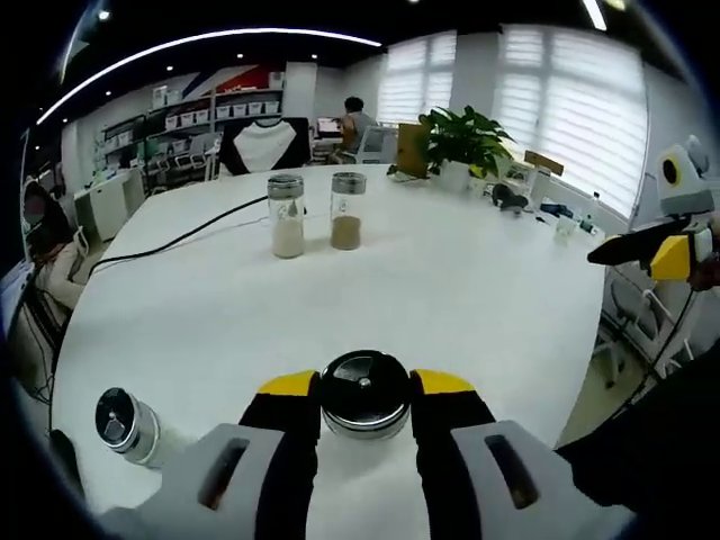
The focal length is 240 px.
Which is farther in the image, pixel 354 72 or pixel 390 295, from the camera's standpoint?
pixel 354 72

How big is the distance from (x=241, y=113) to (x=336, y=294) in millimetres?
4892

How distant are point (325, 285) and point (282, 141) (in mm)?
971

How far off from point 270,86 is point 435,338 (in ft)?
17.179

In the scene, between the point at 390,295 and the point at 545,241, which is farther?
the point at 545,241

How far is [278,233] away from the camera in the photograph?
1.106 feet

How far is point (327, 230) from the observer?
0.457m

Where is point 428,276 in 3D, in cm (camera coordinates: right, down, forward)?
(9.2, 1.3, 35.6)

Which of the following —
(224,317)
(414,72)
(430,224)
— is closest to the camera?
(224,317)

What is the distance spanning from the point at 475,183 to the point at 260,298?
83.7cm

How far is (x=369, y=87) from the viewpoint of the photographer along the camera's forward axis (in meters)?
3.540

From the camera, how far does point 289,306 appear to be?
0.894 feet

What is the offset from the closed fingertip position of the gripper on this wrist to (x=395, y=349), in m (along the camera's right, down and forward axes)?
(0.031, 0.035, 0.112)

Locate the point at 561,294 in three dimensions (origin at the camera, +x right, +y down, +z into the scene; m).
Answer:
(0.377, 0.052, 0.345)

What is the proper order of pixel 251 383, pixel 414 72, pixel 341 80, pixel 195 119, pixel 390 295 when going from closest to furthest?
pixel 251 383 → pixel 390 295 → pixel 414 72 → pixel 195 119 → pixel 341 80

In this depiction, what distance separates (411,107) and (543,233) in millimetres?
3222

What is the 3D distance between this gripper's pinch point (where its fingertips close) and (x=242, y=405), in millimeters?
132

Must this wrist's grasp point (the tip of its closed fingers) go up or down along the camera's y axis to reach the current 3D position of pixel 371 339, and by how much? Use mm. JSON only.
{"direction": "down", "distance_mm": 26}

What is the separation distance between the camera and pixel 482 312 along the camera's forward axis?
29.5 centimetres

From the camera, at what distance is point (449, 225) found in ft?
1.796

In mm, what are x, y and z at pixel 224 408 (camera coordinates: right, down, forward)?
(-126, 124, 151)

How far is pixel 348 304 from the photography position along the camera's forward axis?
11.35 inches

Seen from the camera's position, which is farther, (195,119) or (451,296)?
(195,119)

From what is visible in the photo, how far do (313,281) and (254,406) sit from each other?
254 millimetres

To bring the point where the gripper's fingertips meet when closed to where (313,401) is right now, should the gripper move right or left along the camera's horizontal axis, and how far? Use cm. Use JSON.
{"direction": "left", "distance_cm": 1.9}

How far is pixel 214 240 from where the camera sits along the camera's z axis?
389 mm

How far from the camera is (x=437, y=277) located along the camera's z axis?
357 mm
